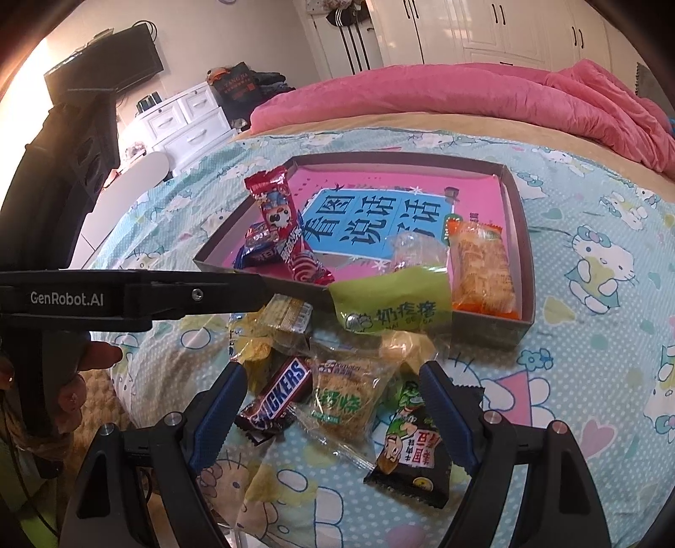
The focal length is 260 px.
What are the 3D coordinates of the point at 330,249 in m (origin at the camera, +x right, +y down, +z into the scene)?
(-0.005, -0.043, 0.243)

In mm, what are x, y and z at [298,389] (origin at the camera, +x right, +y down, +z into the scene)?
(-24, 61, 159)

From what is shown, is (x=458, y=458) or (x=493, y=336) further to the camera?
(x=493, y=336)

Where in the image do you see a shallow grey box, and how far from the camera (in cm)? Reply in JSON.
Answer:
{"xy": [521, 295], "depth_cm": 15.4}

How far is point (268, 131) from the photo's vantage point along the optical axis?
603 mm

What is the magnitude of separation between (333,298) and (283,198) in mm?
98

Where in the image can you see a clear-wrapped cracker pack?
(344, 401)

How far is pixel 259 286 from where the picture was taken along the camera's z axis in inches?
4.91

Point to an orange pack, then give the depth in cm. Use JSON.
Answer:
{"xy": [483, 270], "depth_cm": 15.9}

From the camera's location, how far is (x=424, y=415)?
0.407ft

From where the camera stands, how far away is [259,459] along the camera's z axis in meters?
0.15

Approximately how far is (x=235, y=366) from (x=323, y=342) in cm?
9.1

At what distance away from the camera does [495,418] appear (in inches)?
2.67

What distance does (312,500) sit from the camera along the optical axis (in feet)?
0.41

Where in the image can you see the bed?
(591,358)

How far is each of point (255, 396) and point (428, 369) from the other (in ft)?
0.40

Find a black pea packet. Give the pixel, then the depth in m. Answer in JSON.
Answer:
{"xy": [411, 451], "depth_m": 0.112}

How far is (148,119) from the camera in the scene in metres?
0.85

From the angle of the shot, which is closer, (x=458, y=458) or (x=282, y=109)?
(x=458, y=458)

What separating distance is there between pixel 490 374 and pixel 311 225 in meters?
0.23

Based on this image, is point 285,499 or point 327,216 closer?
point 285,499

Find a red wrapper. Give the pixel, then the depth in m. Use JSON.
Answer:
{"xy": [279, 219], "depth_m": 0.202}

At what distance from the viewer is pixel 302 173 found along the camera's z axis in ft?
1.16
